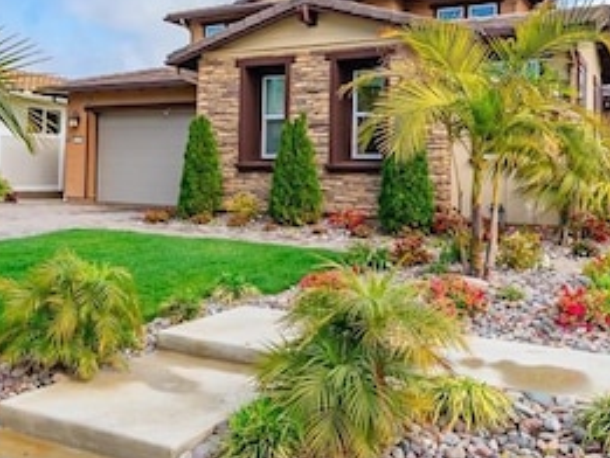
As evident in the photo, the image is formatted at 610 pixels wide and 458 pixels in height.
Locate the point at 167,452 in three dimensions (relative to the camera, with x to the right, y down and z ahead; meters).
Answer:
(-0.68, 1.08, 3.59)

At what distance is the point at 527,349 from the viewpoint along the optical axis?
540 centimetres

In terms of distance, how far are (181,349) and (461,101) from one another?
3.86 metres

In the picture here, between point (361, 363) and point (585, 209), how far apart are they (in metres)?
7.99

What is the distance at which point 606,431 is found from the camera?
3.71 m

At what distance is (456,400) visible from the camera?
3966 millimetres

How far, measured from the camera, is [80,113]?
18.0 m

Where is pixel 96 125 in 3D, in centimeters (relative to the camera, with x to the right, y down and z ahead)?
(-535, -269, 1800)

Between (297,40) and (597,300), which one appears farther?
(297,40)

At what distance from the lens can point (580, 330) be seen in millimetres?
5995

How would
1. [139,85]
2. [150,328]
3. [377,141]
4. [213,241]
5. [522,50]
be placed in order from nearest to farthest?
[150,328] → [522,50] → [213,241] → [377,141] → [139,85]

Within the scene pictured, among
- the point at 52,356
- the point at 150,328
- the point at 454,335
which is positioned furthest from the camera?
the point at 150,328

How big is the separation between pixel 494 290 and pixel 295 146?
5974 millimetres

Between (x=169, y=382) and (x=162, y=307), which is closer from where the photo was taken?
(x=169, y=382)

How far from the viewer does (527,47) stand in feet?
24.1

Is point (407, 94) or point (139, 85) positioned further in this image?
point (139, 85)

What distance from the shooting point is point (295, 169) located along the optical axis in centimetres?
1244

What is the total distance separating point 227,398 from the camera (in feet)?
14.3

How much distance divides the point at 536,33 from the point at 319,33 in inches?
236

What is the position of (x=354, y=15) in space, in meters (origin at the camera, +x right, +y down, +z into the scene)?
(0.84, -3.72, 12.21)

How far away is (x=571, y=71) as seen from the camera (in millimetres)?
11642

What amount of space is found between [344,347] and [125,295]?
1.92m

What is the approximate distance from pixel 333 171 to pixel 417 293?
8.83 metres
